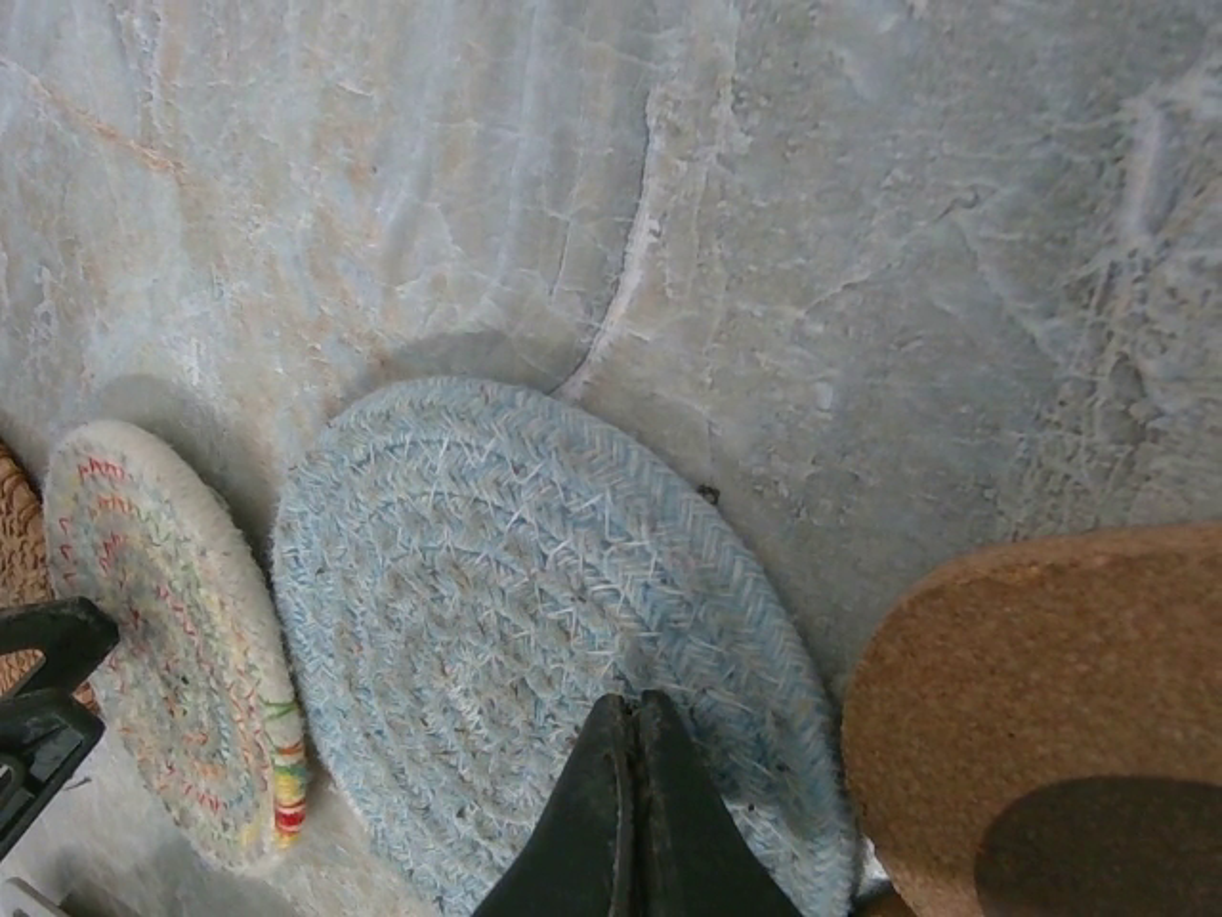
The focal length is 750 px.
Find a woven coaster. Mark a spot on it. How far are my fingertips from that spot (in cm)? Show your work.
Where the fingertips would meet: pixel (634, 732), depth ~ 9.5 cm
Woven coaster: pixel (193, 686), depth ~ 16.2 cm
Forward = object depth - fingertip depth = 16.2 - 9.5 = 6.7 cm
Right of the fingertips ~ -9.5 cm
Down from the fingertips ~ 1.5 cm
Distance = sqrt(forward**2 + right**2 + down**2) = sqrt(6.7**2 + (-9.5)**2 + 1.5**2) = 11.7 cm
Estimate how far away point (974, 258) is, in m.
0.07
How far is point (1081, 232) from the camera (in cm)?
6.3
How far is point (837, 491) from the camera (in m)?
0.08
